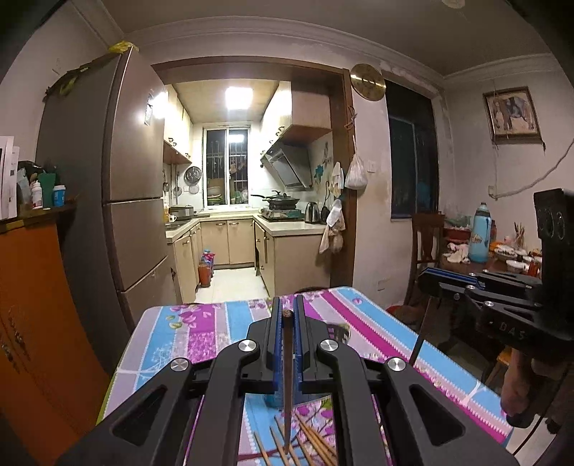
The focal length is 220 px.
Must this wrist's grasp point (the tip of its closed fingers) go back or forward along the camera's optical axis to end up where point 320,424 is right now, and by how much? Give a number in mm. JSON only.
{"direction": "forward", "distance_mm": 149}

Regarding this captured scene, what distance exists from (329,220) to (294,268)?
0.506 meters

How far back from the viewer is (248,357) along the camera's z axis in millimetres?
75

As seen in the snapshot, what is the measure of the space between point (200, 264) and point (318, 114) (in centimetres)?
213.4

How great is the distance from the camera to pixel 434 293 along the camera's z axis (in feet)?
0.470

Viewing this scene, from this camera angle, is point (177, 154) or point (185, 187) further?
point (185, 187)

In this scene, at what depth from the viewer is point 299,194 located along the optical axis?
271.0 centimetres

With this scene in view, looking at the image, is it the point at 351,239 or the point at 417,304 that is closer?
the point at 351,239

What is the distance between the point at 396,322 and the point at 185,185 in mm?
3429

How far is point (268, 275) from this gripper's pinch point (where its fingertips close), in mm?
2055

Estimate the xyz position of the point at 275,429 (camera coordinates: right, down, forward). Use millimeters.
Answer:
(-17, 308, 271)

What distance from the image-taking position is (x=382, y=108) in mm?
1459

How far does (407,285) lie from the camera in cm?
190.6

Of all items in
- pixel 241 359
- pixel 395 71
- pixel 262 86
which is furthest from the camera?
pixel 262 86

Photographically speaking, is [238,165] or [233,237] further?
[238,165]

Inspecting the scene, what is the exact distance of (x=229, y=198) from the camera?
353.4 centimetres

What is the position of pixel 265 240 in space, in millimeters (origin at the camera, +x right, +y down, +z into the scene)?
(-199, -32, 2121)

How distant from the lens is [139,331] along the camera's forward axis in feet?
1.642

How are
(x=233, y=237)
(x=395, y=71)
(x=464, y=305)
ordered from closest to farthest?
(x=464, y=305) < (x=395, y=71) < (x=233, y=237)

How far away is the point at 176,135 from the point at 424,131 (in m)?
2.705

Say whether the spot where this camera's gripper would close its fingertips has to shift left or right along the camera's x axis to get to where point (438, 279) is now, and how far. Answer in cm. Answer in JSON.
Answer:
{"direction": "right", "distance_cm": 12.0}

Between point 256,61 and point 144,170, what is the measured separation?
108.9 centimetres

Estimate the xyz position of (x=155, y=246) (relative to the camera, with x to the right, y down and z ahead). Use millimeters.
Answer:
(-685, 11, 1021)

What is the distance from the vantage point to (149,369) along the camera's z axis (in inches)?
14.70

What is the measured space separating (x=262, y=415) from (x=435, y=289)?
347 mm

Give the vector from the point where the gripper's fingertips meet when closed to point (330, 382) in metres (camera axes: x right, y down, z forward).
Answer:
(0.016, 0.014, -0.064)

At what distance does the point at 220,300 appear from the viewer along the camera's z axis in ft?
7.473
